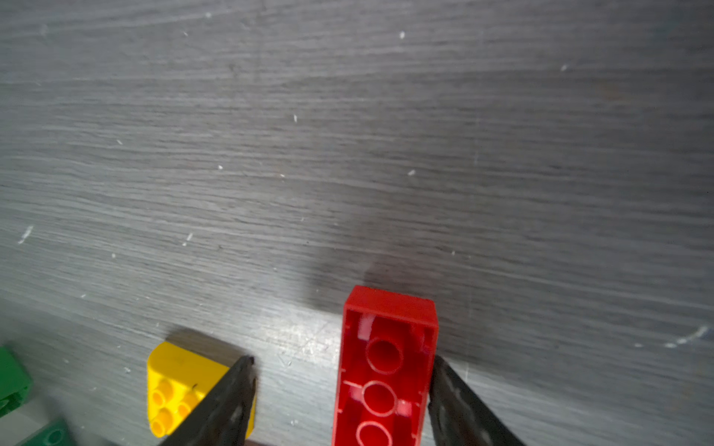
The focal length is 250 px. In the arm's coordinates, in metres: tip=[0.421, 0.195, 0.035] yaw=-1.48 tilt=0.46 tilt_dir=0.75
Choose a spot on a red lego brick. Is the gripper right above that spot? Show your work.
Red lego brick: pixel (390, 322)
Going straight down, the gripper lands at: (345, 367)
Offset right in the image ~ 0.016 m
Offset up in the image ~ 0.018 m
Image right, in the arm's axes = (cos(yaw), sin(yaw)) = (cos(-1.48), sin(-1.48)) = (0.091, -0.996)
Image up, in the arm's axes = (-sin(yaw), cos(yaw)) = (0.996, 0.091)
Move = offset right * image right + offset up * image up = 0.016 * (0.091, -0.996) + 0.018 * (0.996, 0.091) = (0.019, -0.014) m
Goal = tip + move = (0.421, 0.195) + (0.019, -0.014) = (0.440, 0.181) m
Distance to move = sqrt(0.019**2 + (-0.014)**2) = 0.024 m
Lined up (within 0.02 m)? 0.024 >= 0.02, so no
